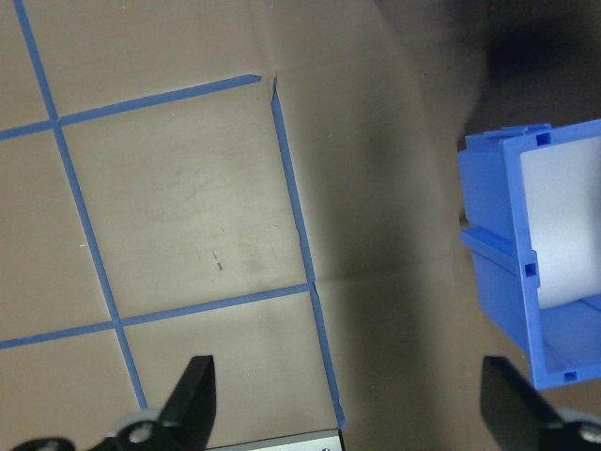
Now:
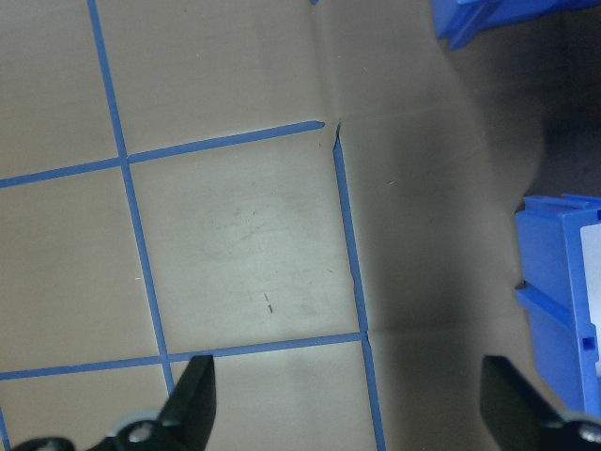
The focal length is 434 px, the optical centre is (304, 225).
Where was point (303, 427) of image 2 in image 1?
[260, 376]
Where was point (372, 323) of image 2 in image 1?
[319, 273]
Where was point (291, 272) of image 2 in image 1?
[238, 228]
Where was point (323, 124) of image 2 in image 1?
[259, 78]
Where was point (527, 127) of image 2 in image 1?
[456, 74]
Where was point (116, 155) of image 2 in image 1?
[47, 118]
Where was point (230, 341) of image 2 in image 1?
[182, 301]
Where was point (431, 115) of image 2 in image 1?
[365, 65]
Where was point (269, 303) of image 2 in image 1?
[217, 261]
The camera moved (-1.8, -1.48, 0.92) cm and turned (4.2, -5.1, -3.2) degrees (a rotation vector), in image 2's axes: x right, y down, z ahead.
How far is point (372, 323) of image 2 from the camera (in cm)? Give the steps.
Match in image 1: (319, 273)
Lens distortion: small
Corrected for the turn = (319, 273) rotated by (-4.2, 5.1, 3.2) degrees = (355, 308)
Disparity in x = 355 - 372 = -17 px
Pixels from centre = 355 - 304 = 51 px
Depth = (focal length * move right - pixels from centre * move ahead) / disparity = (434 * (-1.8) - 51 * 0.92) / (-17) = (-781.2 - 46.92) / (-17) = -828.12 / (-17) = 48.7 cm
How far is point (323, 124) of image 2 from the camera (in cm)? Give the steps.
Match in image 1: (259, 78)
Lens distortion: small
Corrected for the turn = (259, 78) rotated by (-4.2, 5.1, 3.2) degrees = (306, 112)
Disparity in x = 306 - 323 = -17 px
Pixels from centre = 306 - 304 = 2 px
Depth = (focal length * move right - pixels from centre * move ahead) / disparity = (434 * (-1.8) - 2 * 0.92) / (-17) = (-781.2 - 1.84) / (-17) = -783.04 / (-17) = 46.1 cm
